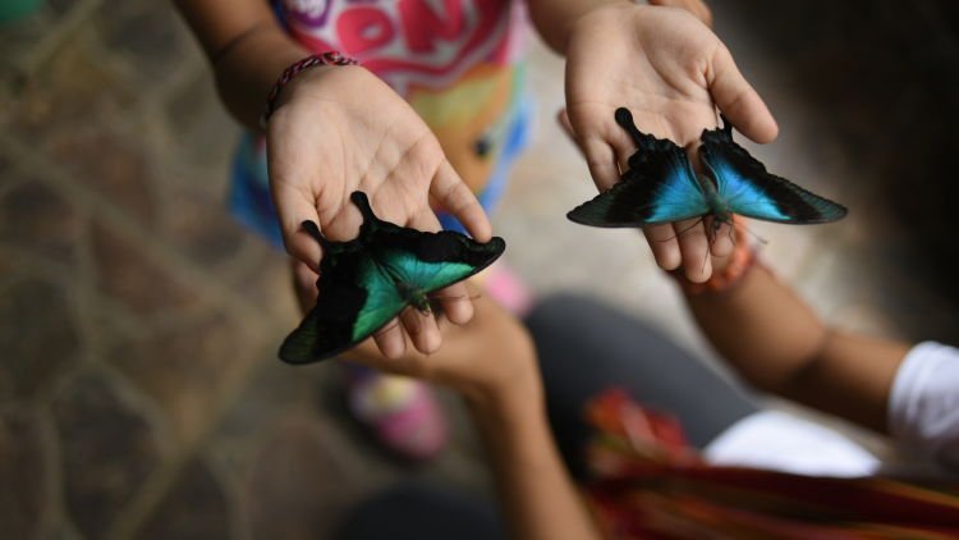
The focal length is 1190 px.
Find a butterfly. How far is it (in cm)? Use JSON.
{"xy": [700, 193], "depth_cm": 43.7}
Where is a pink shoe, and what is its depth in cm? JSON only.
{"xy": [399, 413], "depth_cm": 83.5}
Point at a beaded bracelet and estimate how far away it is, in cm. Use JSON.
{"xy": [296, 71], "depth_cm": 48.1}
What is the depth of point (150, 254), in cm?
86.5
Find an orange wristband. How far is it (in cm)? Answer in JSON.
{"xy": [729, 271], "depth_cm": 56.6}
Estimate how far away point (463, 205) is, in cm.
45.4
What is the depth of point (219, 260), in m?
0.884
